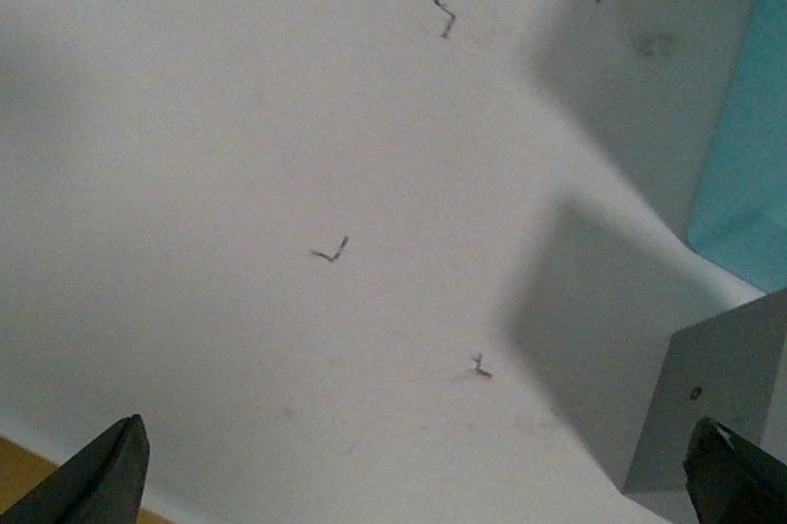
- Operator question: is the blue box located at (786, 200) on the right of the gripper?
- Yes
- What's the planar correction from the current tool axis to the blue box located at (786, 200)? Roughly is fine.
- Shift 19 cm to the right and 4 cm down.
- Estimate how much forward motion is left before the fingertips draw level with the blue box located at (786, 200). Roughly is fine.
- 19 cm from the fingertips.
